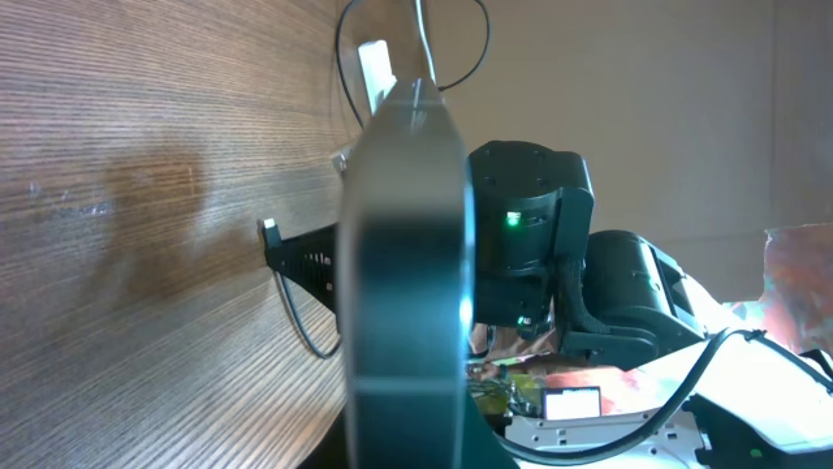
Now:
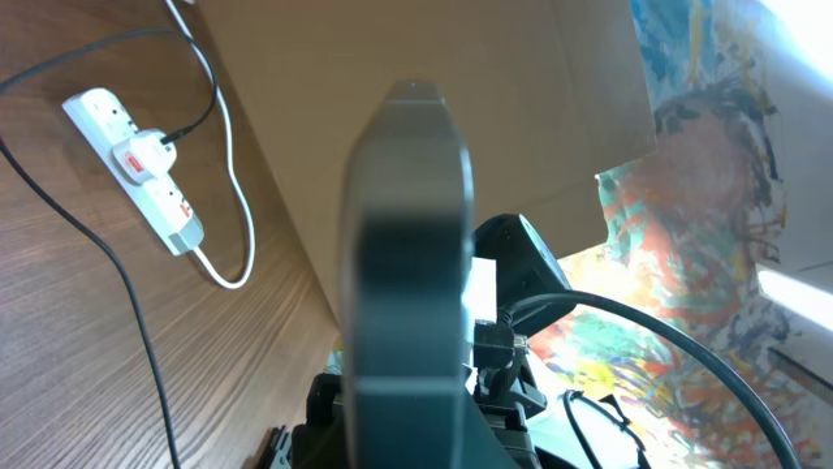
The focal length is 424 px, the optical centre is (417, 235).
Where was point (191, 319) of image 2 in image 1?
hidden
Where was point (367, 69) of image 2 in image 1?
[561, 74]
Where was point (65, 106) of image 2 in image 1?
[359, 49]
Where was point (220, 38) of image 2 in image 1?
[435, 21]
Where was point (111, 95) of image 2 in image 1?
[387, 48]
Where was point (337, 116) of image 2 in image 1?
[519, 112]
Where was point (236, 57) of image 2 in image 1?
[443, 40]
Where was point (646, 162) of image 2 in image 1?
[789, 237]
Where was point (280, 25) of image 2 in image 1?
[492, 19]
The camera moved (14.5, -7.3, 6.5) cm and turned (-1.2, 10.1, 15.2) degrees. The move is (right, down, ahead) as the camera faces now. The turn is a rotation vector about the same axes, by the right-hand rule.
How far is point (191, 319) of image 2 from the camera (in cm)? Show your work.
Match in image 1: hidden, so can't triangulate
Estimated depth: about 52.3 cm
